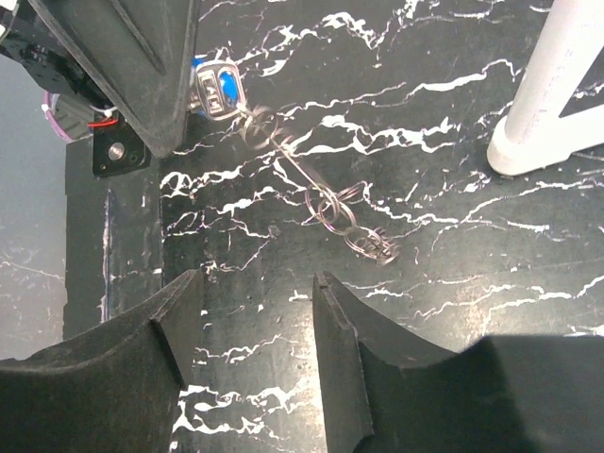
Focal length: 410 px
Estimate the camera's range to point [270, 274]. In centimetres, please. 35.8
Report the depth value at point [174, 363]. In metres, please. 0.101
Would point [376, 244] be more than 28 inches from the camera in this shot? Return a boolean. False
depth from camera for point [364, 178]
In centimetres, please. 35.4
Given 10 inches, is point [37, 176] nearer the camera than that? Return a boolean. False
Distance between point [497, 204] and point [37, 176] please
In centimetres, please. 48.8
